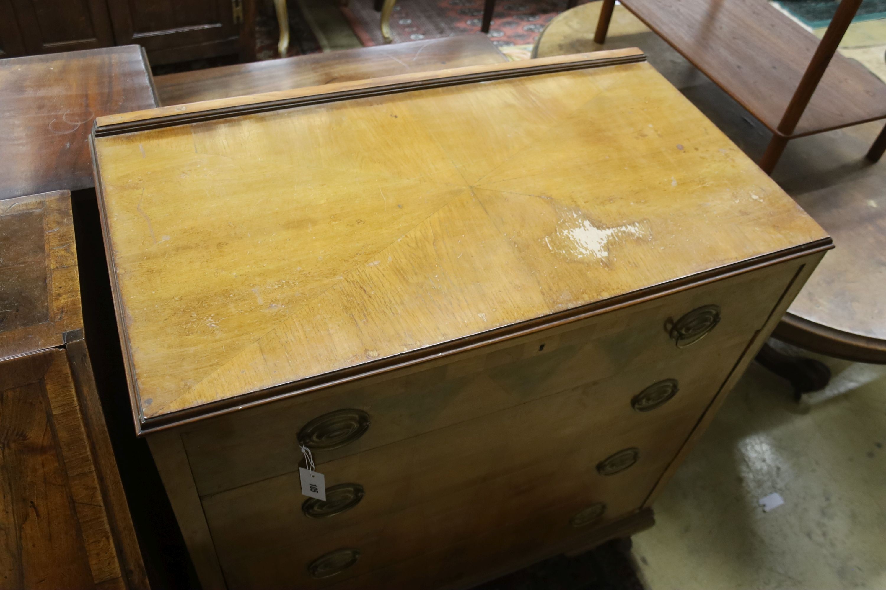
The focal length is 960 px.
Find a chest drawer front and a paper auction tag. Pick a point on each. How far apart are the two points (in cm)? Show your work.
Chest drawer front: at (479, 382), depth ≈ 123.5 cm
Paper auction tag: at (311, 478), depth ≈ 122.5 cm
Gap in the image plane ≈ 24.6 cm
Depth gap = 123.5 - 122.5 = 1.0 cm
Straight-line distance = √(gap in the image plane² + depth gap²) = √(24.6² + 1.0²) = 24.6 cm
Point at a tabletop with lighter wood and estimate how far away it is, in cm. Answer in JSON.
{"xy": [408, 214], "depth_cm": 126.1}
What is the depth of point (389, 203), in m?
1.27
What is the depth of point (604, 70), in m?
1.55
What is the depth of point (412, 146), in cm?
136.2
